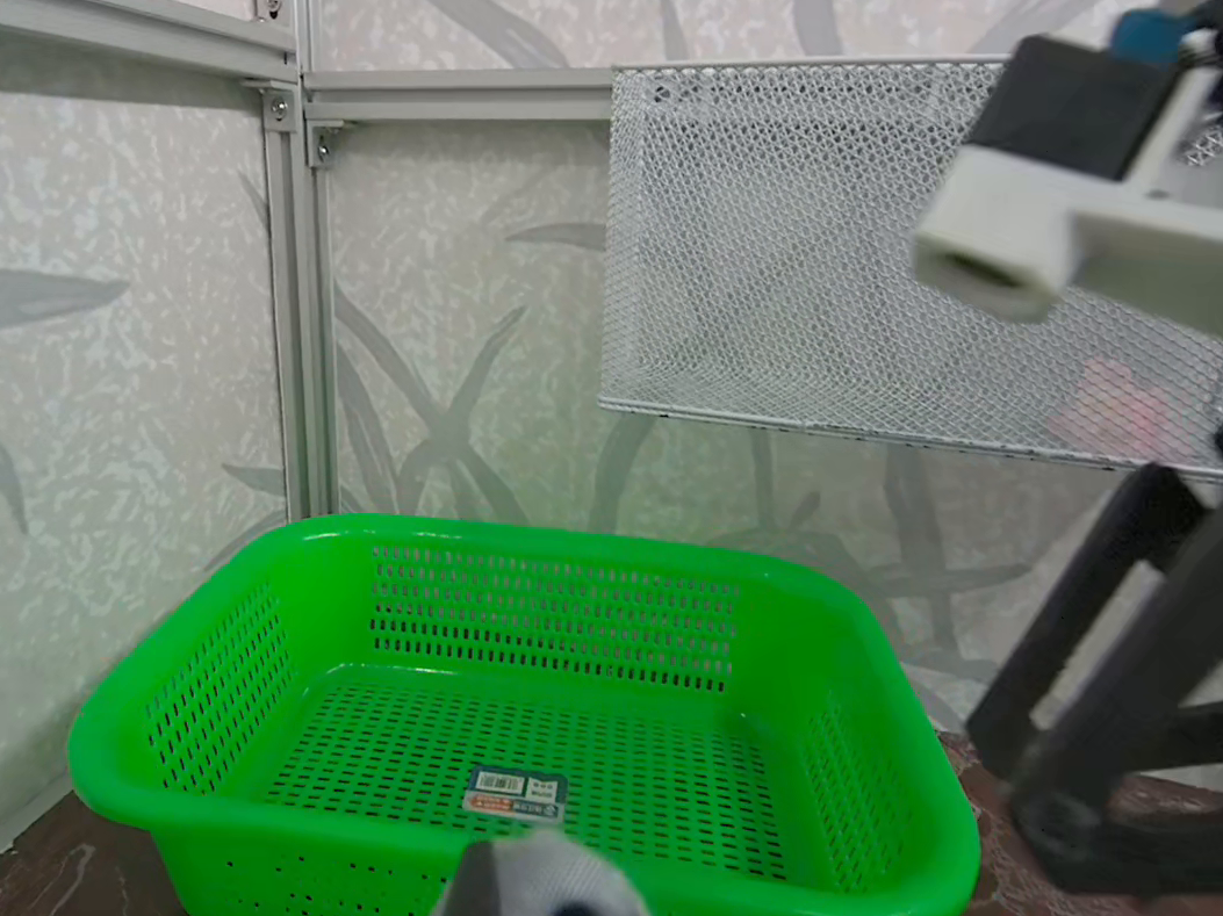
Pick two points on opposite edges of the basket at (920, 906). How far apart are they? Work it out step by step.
Real span: about 37.5 cm
Edges: (108, 675), (978, 828)
Apparent span = sqrt((978 - 108)^2 + (828 - 675)^2) = 883 px
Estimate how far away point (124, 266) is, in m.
0.48
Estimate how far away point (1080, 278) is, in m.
0.17
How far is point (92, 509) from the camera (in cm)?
47.9
